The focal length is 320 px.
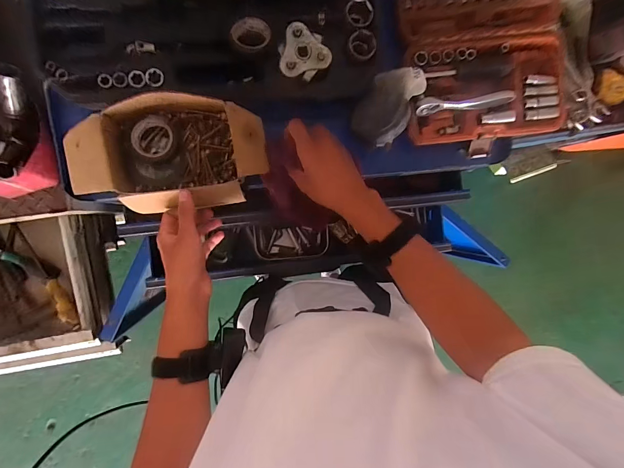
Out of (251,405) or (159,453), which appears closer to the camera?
(251,405)

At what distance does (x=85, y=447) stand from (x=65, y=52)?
67.65 inches

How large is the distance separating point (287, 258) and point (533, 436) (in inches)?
19.69

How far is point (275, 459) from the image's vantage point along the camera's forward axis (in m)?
0.23

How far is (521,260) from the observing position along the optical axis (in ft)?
5.90

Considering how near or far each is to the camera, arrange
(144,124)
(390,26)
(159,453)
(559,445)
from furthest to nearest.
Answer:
(390,26) > (144,124) > (159,453) > (559,445)

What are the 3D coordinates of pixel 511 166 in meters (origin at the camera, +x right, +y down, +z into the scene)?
(0.653, -0.219, 1.045)

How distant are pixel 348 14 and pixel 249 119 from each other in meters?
0.21

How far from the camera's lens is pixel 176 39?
17.34 inches

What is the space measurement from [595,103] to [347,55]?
717 mm

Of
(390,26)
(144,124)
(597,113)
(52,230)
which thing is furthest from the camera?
(597,113)

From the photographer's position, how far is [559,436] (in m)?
0.22

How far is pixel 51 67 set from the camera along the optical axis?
413 mm

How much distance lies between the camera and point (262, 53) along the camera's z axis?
438mm

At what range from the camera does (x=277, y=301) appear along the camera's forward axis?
1.833 feet

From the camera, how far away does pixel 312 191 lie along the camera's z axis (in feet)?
1.41

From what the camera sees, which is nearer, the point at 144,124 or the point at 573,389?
the point at 573,389

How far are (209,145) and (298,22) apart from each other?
209 mm

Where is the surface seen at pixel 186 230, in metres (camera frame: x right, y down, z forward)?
(-0.154, -0.004, 0.393)

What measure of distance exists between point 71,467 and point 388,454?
1.83 metres

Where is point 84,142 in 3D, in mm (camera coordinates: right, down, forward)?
(-283, -115, 399)

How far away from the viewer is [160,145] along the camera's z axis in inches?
17.46

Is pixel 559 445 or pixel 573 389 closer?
pixel 559 445
